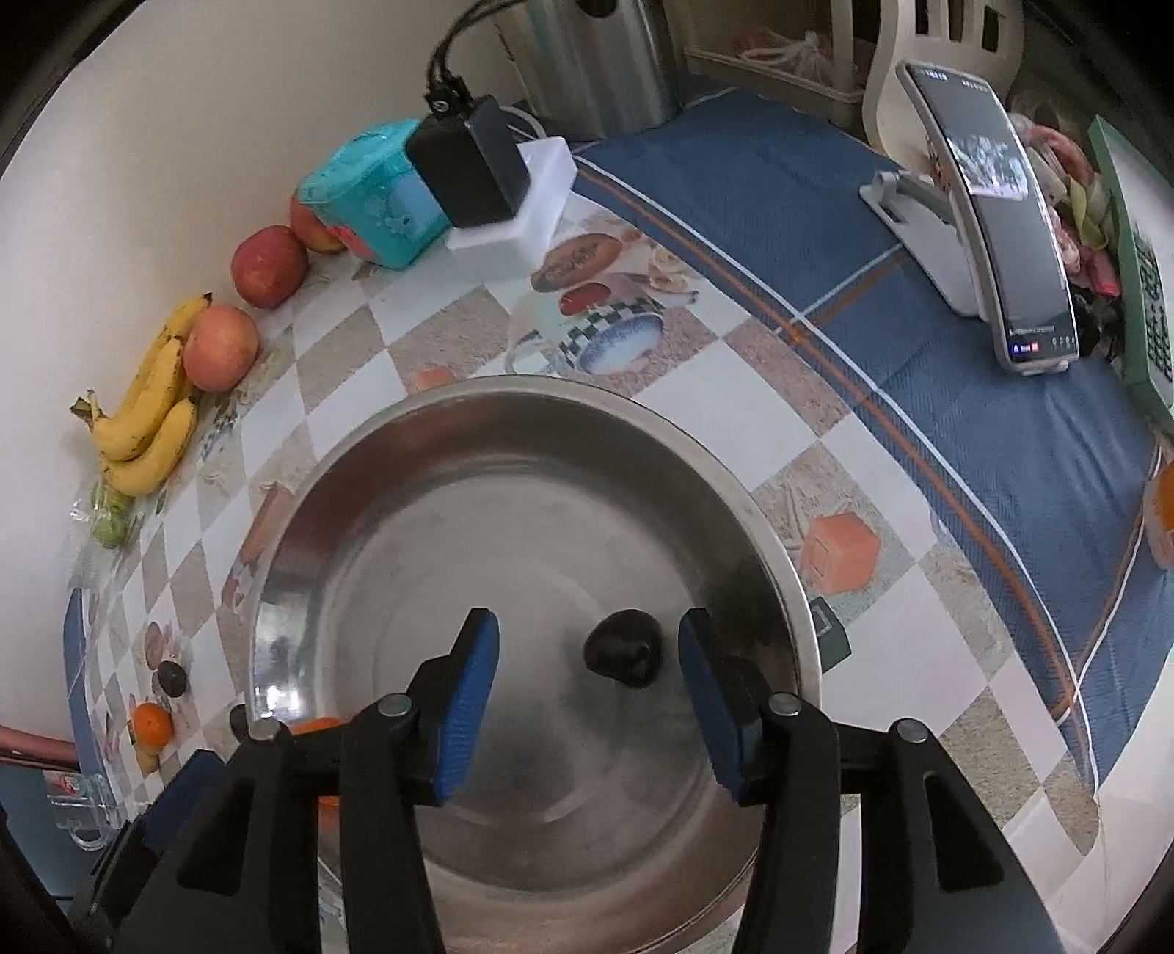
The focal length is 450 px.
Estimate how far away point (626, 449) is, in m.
0.152
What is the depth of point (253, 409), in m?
0.261
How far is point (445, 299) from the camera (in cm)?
23.6
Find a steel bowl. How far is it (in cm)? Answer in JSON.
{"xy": [544, 501], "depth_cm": 17.8}
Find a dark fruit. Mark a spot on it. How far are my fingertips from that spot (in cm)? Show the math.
Where the fingertips would meet: at (588, 628), depth ~ 12.9 cm
Dark fruit: at (621, 647), depth ~ 13.7 cm
Ahead = object depth - fingertip depth = 13.7 - 12.9 = 0.8 cm
Right of the fingertips ~ 1.0 cm
Down from the fingertips ~ 0.9 cm
Distance = sqrt(ahead**2 + right**2 + down**2) = sqrt(0.8**2 + 1.0**2 + 0.9**2) = 1.6 cm
